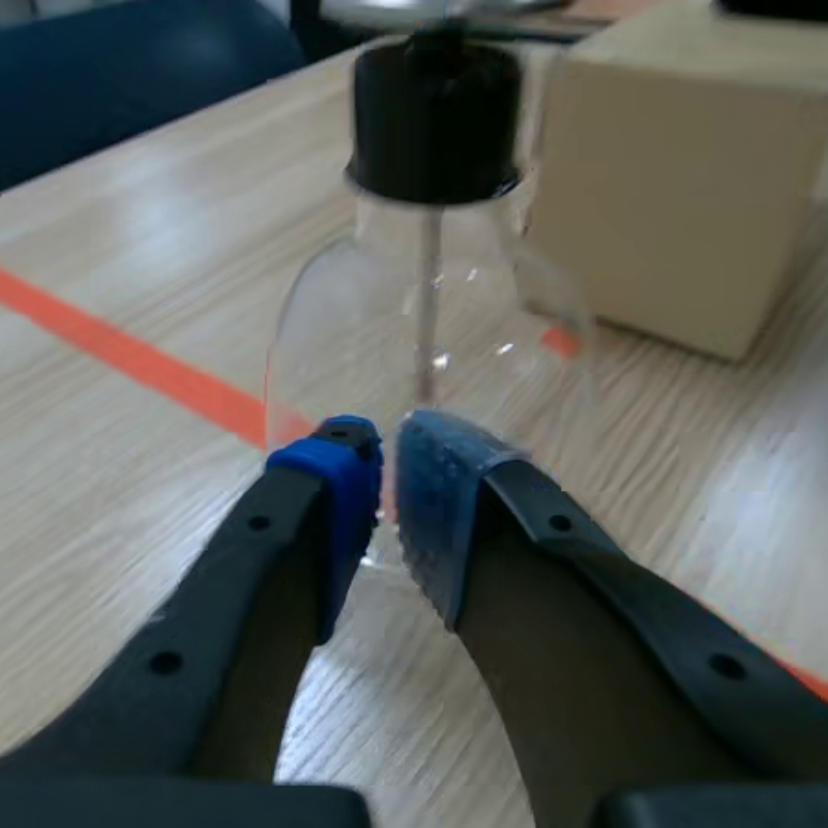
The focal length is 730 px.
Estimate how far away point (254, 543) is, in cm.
8.9
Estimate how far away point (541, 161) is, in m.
0.291
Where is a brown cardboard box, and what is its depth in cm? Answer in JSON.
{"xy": [690, 118], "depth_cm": 24.7}
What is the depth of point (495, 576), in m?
0.099
